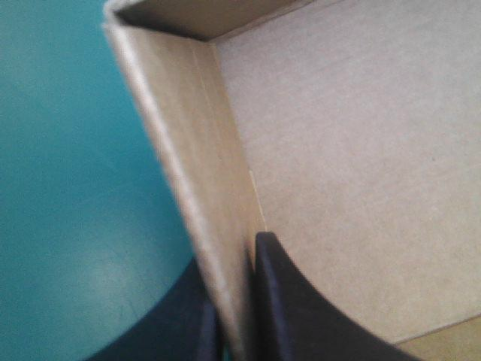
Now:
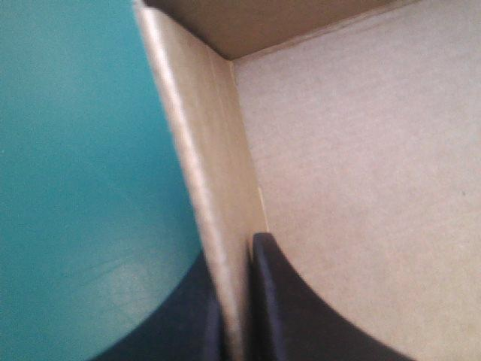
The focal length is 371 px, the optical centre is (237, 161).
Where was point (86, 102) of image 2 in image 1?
[49, 85]
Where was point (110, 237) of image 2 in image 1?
[76, 189]
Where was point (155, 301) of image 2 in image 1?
[116, 235]
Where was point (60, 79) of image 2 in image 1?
[26, 68]
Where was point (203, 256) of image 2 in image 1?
on the gripper
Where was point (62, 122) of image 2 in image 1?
[30, 102]
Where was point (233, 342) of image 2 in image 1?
moved
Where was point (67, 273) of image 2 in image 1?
[43, 221]
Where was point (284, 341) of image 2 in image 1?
on the gripper
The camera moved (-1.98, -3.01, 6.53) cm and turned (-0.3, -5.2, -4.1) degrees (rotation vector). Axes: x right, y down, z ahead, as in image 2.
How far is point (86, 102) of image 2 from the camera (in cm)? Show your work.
In image 1: (49, 85)
Lens distortion: small
With the camera's turn undone = (49, 85) rotated by (0.3, 5.2, 4.1) degrees = (95, 74)
Parallax in y = 74 - 102 = -28 px
Pixels from centre = 74 - 161 = -87 px
Depth = (focal length · move down - pixels from centre · move ahead) / parallax = (371 · (-3.01) - (-87) · 6.53) / (-28) = (-1116.71 - (-568.11)) / (-28) = -548.6 / (-28) = 19.6 cm
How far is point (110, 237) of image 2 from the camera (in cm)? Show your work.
In image 1: (76, 189)
Lens distortion: small
With the camera's turn undone = (76, 189) rotated by (0.3, 5.2, 4.1) degrees = (113, 176)
Parallax in y = 176 - 237 = -61 px
Pixels from centre = 176 - 161 = 15 px
Depth = (focal length · move down - pixels from centre · move ahead) / parallax = (371 · (-3.01) - 15 · 6.53) / (-61) = (-1116.71 - 97.95) / (-61) = -1214.66 / (-61) = 19.9 cm
